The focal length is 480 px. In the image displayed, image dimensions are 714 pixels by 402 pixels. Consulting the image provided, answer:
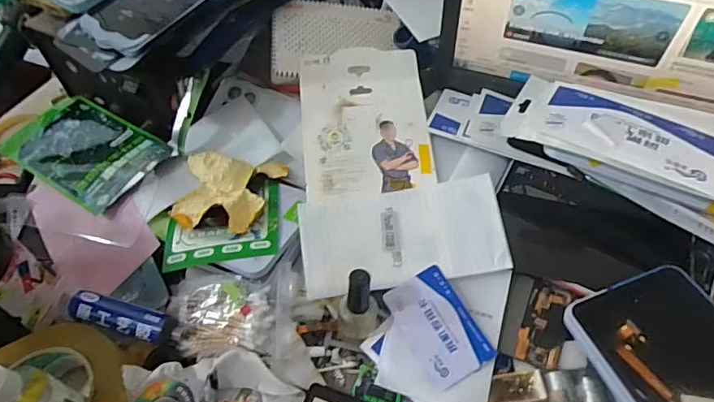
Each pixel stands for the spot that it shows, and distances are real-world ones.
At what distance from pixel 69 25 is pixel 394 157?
0.330 meters

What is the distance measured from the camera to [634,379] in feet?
1.081

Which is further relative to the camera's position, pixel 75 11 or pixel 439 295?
pixel 75 11

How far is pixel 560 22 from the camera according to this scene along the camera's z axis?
16.12 inches

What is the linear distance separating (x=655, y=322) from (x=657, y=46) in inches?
8.62

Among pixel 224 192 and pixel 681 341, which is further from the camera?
pixel 224 192

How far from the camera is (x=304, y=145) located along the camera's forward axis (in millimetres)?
452

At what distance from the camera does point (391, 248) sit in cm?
41.3

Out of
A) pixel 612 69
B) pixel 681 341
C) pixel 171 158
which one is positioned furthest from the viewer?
pixel 171 158

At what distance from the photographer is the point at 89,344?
14.98 inches

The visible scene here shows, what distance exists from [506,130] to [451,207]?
7.9cm

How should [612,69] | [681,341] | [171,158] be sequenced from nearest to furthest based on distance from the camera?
[681,341]
[612,69]
[171,158]

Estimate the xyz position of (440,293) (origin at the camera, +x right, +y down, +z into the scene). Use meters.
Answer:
(0.068, 0.076, 0.394)

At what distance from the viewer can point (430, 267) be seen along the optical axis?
40.3cm

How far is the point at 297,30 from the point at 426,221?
242 millimetres

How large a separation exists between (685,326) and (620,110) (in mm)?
176

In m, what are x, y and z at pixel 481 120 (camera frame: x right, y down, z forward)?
(0.116, -0.075, 0.451)

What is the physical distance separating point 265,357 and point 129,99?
1.002ft

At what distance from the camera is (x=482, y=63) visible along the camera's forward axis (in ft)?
1.555

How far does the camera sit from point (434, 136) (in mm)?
455

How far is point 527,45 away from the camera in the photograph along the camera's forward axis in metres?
0.441

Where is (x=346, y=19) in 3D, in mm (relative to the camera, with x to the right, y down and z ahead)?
(-11, -195, 520)

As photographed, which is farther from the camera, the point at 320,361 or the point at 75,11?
the point at 75,11
